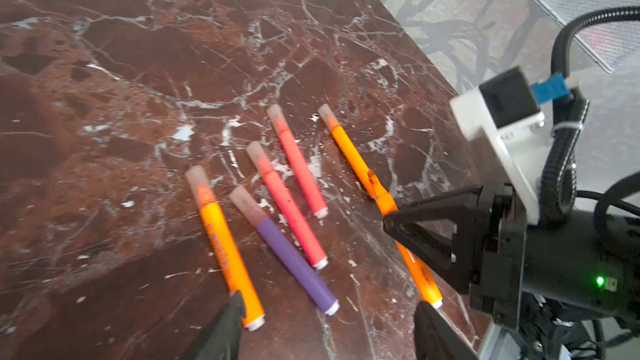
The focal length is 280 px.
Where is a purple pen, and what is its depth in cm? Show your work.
Pixel: (327, 302)
Edge pixels: (234, 189), (335, 312)
Apparent span = √((335 − 234)² + (312 − 189)²) = 159 px
Real span ≈ 13.3 cm
Depth = focal length × real span / apparent span = 280 × 13.3 / 159 = 23.4 cm
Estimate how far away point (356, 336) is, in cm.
24.4
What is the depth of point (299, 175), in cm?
29.3
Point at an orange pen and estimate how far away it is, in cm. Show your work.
Pixel: (227, 252)
Edge pixels: (192, 167), (257, 328)
Apparent span = √((257 − 192)² + (328 − 167)²) = 174 px
Real span ≈ 13.4 cm
Depth = focal length × real span / apparent span = 280 × 13.4 / 174 = 21.6 cm
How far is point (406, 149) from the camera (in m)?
0.419
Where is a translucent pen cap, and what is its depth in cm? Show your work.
Pixel: (240, 197)
Edge pixels: (233, 190), (261, 220)
Apparent span = √((261 − 233)² + (220 − 190)²) = 41 px
Real span ≈ 3.5 cm
Depth = focal length × real span / apparent span = 280 × 3.5 / 41 = 23.9 cm
